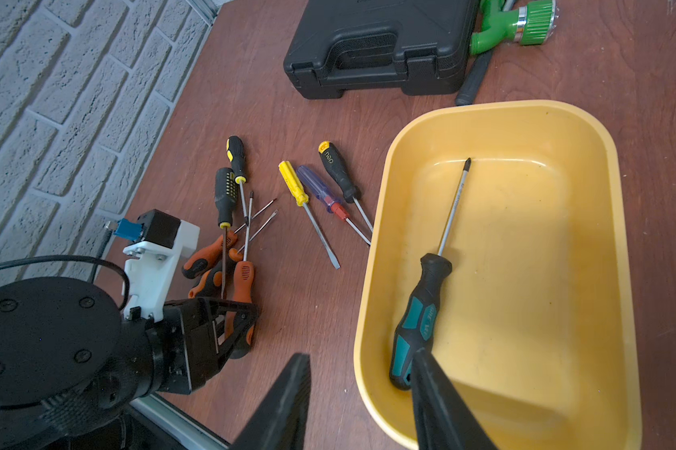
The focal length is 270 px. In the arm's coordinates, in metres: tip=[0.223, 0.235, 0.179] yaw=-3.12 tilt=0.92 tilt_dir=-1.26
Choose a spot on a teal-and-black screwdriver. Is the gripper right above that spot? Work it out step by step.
Teal-and-black screwdriver: pixel (414, 335)
Where the gripper would land: (432, 351)
Error right in the image ≈ -0.010 m
Error up in the image ≈ 0.012 m
Image right, in the arm's axes = (cos(yaw), sin(yaw)) = (cos(-3.12), sin(-3.12)) = (-1.000, -0.022)
Image up, in the arm's axes = (-sin(yaw), cos(yaw)) = (0.022, -1.000)
Move = error right * image right + error up * image up = -0.010 * (-1.000, -0.022) + 0.012 * (0.022, -1.000) = (0.010, -0.012) m
Goal = tip + move = (0.223, 0.235) + (0.010, -0.012) = (0.233, 0.223) m
Distance to move = sqrt(0.010^2 + (-0.012)^2) = 0.016 m
Lined up (within 0.02 m)? 0.016 < 0.02, so yes
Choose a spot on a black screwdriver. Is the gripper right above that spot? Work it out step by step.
Black screwdriver: pixel (333, 163)
Where the gripper would land: (432, 351)
Error right in the image ≈ -0.099 m
Error up in the image ≈ 0.195 m
Image right, in the arm's axes = (cos(yaw), sin(yaw)) = (cos(-3.12), sin(-3.12)) = (-1.000, -0.022)
Image up, in the arm's axes = (-sin(yaw), cos(yaw)) = (0.022, -1.000)
Move = error right * image right + error up * image up = -0.099 * (-1.000, -0.022) + 0.195 * (0.022, -1.000) = (0.103, -0.193) m
Goal = tip + move = (0.223, 0.235) + (0.103, -0.193) = (0.326, 0.042) m
Distance to move = sqrt(0.103^2 + (-0.193)^2) = 0.219 m
Lined up (within 0.02 m)? 0.219 >= 0.02, so no
